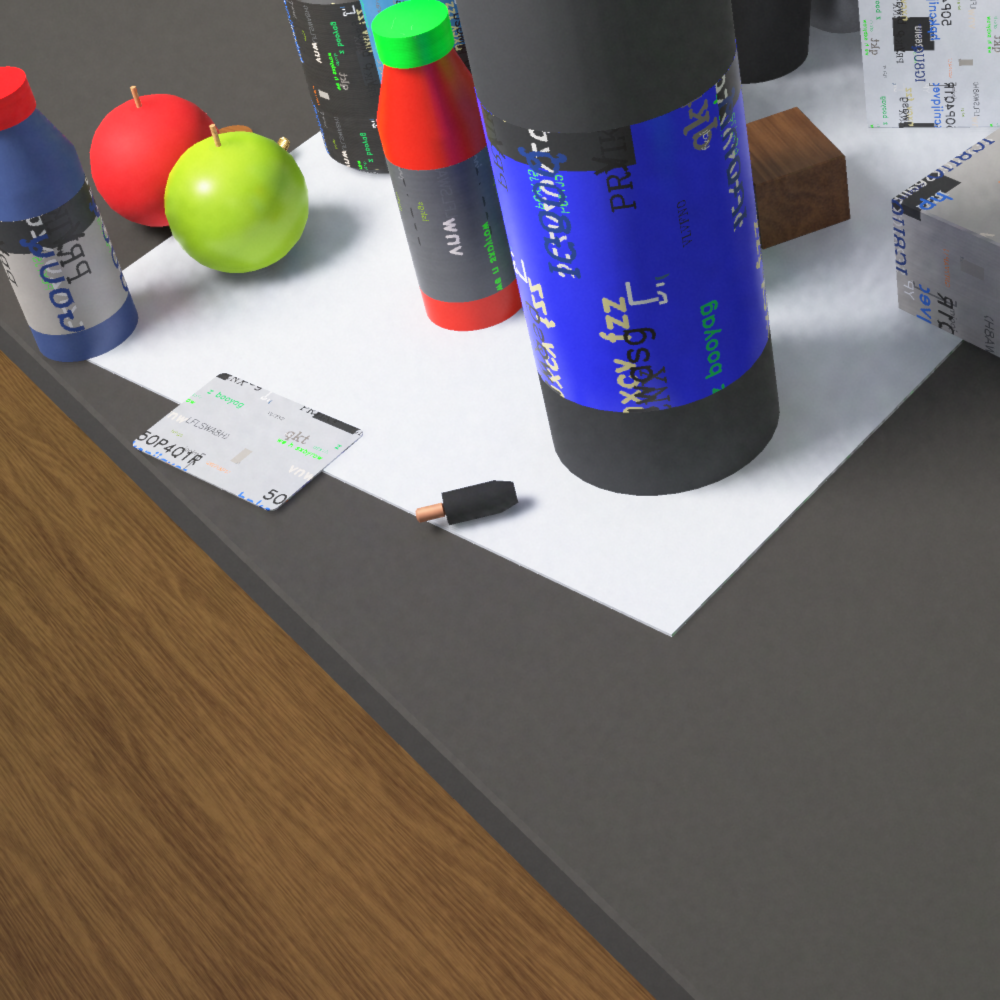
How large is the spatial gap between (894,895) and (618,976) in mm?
800

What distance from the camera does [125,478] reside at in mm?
1865

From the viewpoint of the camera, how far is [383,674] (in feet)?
2.212

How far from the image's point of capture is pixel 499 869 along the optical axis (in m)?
1.426

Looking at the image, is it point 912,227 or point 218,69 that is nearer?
point 912,227

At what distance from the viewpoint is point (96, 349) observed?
85.1cm

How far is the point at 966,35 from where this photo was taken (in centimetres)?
83.0

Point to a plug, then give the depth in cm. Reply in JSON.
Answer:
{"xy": [471, 502], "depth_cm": 71.6}

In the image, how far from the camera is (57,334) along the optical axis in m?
0.844

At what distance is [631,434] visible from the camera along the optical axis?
27.47 inches

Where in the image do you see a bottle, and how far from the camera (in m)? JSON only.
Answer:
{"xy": [442, 170], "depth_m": 0.764}

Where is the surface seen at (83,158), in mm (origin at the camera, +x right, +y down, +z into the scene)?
(-213, -175, 994)

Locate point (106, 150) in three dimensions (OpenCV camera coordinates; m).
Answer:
(-0.180, -0.160, 0.891)

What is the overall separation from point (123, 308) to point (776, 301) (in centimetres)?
28.5

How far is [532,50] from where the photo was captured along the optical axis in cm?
60.1

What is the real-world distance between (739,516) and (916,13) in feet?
0.876

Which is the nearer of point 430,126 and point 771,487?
point 771,487

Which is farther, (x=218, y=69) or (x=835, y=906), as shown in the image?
(x=218, y=69)

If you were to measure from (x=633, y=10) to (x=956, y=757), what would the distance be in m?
0.249
